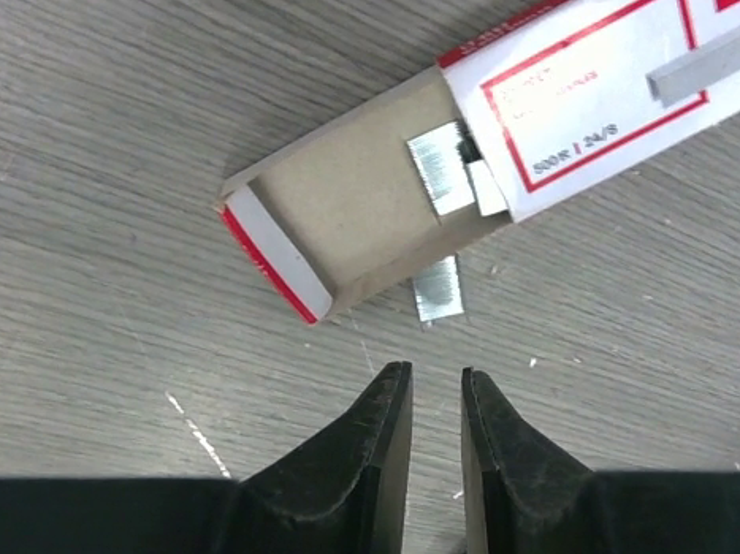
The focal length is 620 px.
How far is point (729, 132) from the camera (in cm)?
14.9
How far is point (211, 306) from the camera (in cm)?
15.5
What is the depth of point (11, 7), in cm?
11.4
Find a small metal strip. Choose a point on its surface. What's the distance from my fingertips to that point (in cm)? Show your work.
Where the fingertips would meet: pixel (433, 380), depth ≈ 14.9 cm
Small metal strip: pixel (436, 284), depth ≈ 16.1 cm
Forward = object depth - fingertip depth = 16.1 - 14.9 = 1.2 cm
Right of the fingertips ≈ 0.1 cm
Down from the fingertips ≈ -2.4 cm
Straight-line distance = √(forward² + right² + down²) = √(1.2² + 0.1² + (-2.4)²) = 2.7 cm
